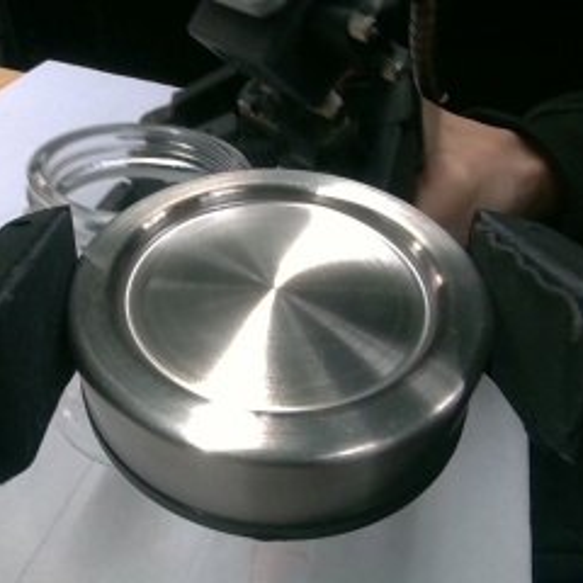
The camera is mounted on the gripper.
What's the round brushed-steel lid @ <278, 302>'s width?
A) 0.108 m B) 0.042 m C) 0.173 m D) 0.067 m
D) 0.067 m
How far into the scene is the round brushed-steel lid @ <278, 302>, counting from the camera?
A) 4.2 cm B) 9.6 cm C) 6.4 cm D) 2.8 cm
B) 9.6 cm
